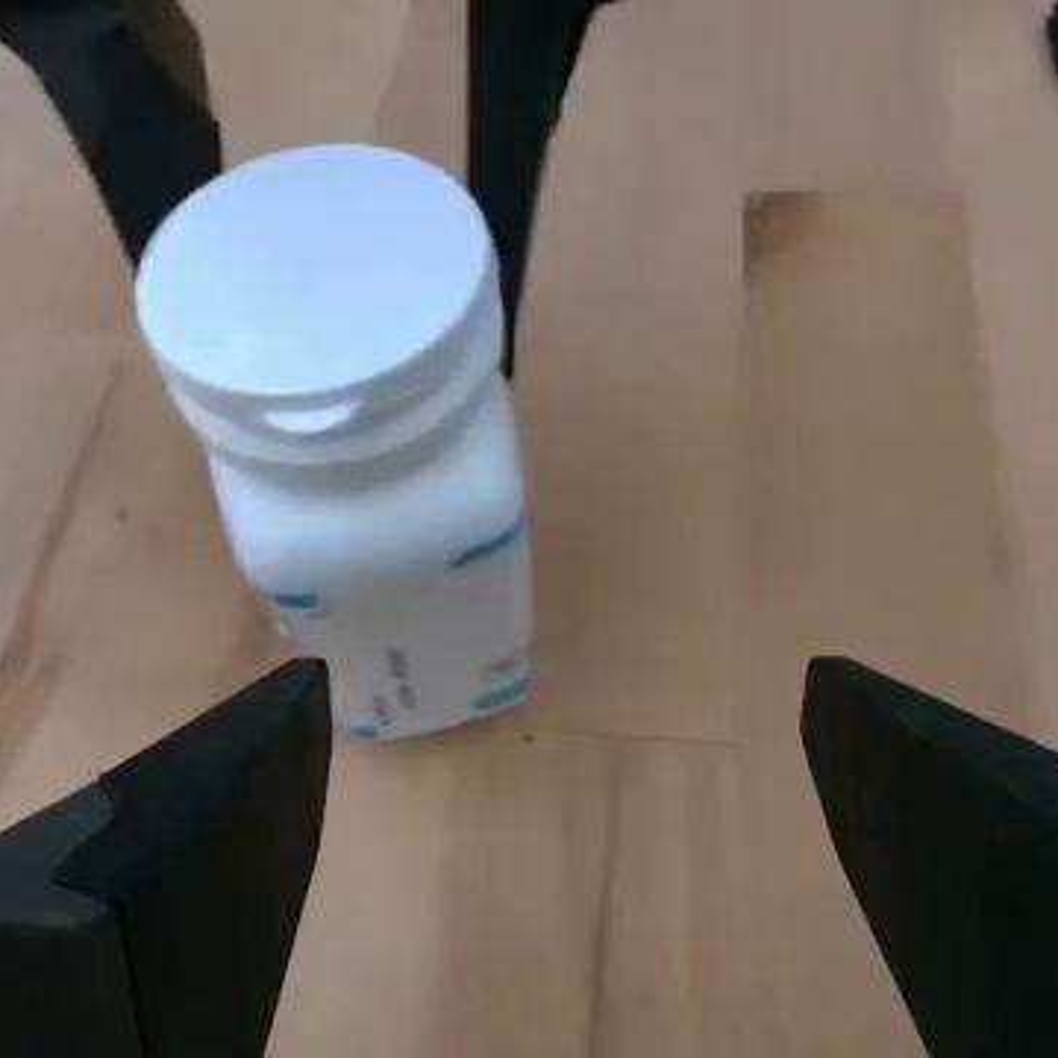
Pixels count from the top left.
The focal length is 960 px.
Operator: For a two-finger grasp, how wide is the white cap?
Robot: approx. 0.036 meters
